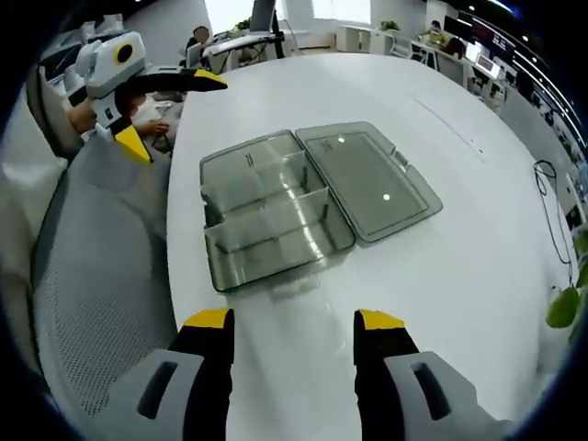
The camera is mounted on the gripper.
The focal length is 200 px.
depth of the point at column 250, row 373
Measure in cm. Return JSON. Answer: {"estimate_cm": 13.6}
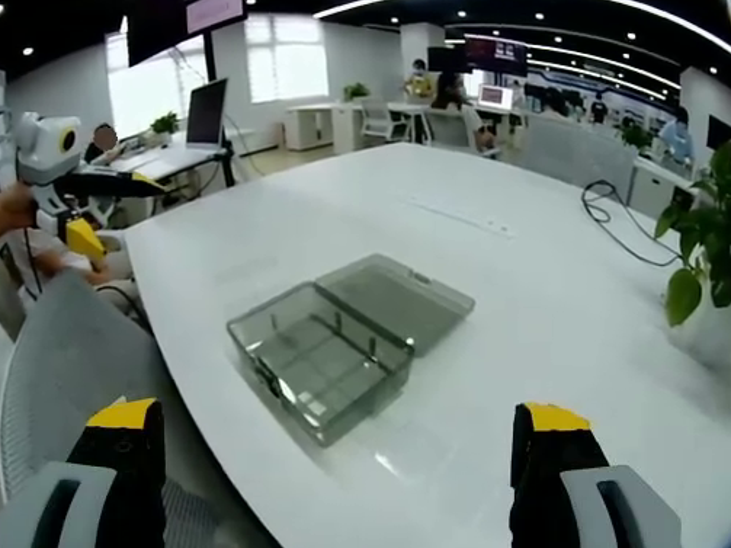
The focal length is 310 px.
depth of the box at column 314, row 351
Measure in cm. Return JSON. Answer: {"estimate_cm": 32.9}
